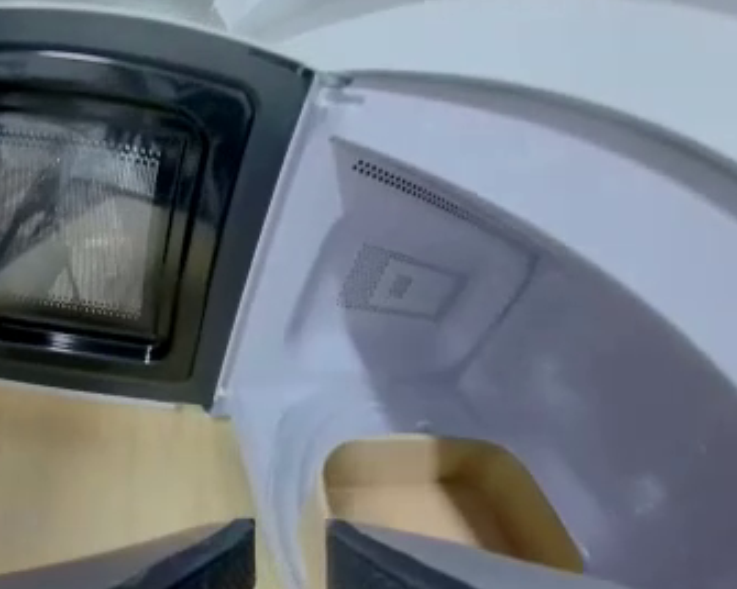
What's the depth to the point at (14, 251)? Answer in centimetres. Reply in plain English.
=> The distance from the camera to the point at (14, 251) is 13.6 centimetres.
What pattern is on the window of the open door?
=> A mesh of small dots
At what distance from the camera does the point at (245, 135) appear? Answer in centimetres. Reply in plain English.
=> Seen from the camera, the point at (245, 135) lies at a depth of 15.7 centimetres.
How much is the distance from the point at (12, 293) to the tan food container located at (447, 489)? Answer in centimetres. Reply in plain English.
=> As the crow flies, the point at (12, 293) to the tan food container located at (447, 489) is 33.8 centimetres.
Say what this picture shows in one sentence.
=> A robot's wrist or hand-held gripper camera looks into an open white microwave with a tan, open-topped container inside.
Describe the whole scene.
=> A white microwave stands with its dark-framed door open to the left, seen at a tilt through a wide-angle lens. Inside the pale cavity is a tan container with rounded corners, and a light wood-coloured surface shows below the door. Two gripper fingers with dark tips reach in from the bottom edge.
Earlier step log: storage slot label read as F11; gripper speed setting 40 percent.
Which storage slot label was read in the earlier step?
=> The storage slot label was F11.
